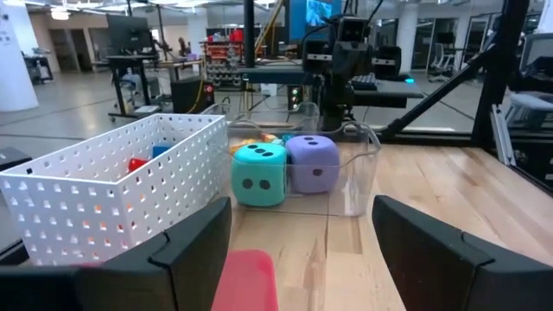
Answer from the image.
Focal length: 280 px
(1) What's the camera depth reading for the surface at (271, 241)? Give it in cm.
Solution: approximately 36.7 centimetres
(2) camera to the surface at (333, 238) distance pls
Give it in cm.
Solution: approximately 36.9 centimetres
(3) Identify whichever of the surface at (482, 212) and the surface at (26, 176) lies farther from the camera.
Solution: the surface at (482, 212)
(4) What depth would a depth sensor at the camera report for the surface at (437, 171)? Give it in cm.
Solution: approximately 55.8 centimetres
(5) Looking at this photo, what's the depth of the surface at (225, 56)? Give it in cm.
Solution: approximately 402.3 centimetres
